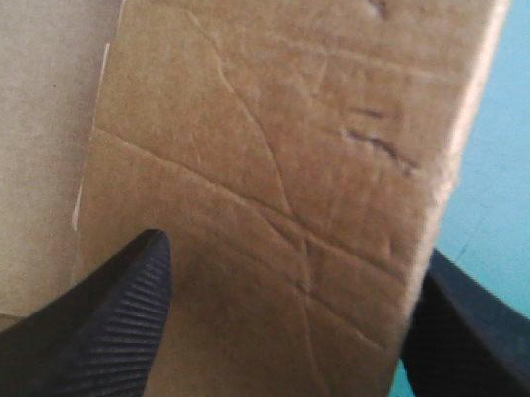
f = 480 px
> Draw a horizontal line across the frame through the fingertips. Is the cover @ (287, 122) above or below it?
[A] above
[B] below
[A] above
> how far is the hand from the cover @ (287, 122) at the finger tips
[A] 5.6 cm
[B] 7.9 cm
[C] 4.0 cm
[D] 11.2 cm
[C] 4.0 cm
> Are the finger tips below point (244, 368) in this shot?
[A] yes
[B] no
[B] no
